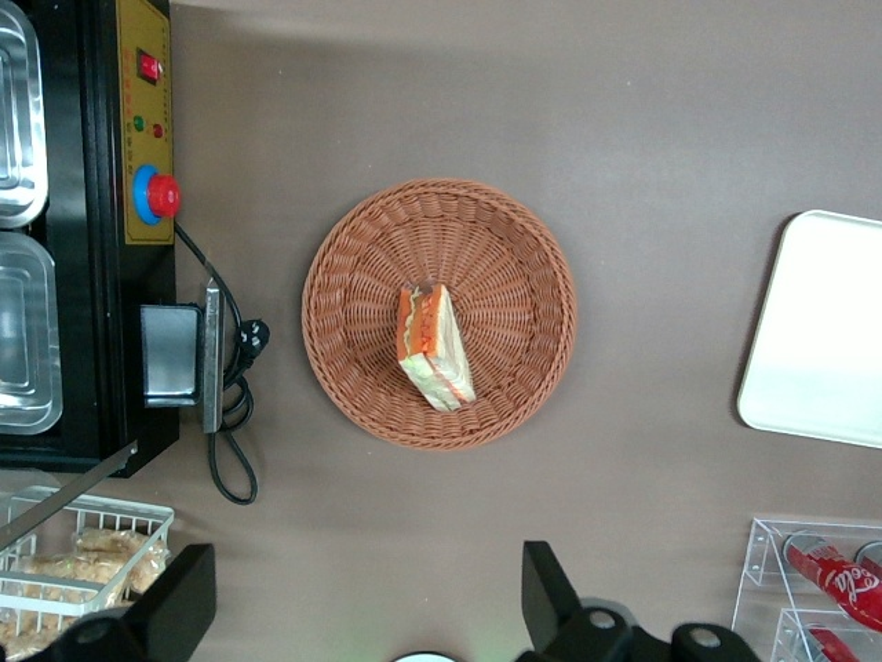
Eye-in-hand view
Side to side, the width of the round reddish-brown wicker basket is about 291 millimetres.
